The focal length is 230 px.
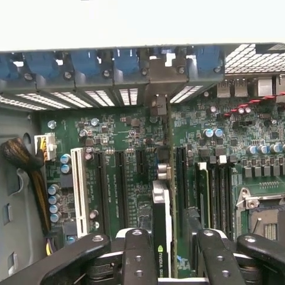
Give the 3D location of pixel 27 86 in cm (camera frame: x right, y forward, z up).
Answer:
(-6.2, 12.8, 3.0)

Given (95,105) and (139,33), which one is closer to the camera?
(139,33)

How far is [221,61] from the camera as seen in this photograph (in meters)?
0.128

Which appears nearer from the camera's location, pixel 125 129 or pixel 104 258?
pixel 104 258

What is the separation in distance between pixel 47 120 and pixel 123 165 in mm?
88

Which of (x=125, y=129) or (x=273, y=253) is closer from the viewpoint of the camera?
(x=273, y=253)

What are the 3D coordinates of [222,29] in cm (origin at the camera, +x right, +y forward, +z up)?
(3.1, 8.8, 4.4)

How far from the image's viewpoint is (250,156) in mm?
243

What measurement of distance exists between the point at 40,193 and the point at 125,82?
0.153 metres

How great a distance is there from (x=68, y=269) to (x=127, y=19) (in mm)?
93

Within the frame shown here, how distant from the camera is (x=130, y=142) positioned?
0.240m

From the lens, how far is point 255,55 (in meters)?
0.155

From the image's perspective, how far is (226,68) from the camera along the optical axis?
184 mm

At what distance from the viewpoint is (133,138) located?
0.787 ft

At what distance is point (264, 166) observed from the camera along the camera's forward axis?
0.243 meters

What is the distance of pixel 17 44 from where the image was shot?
0.087m

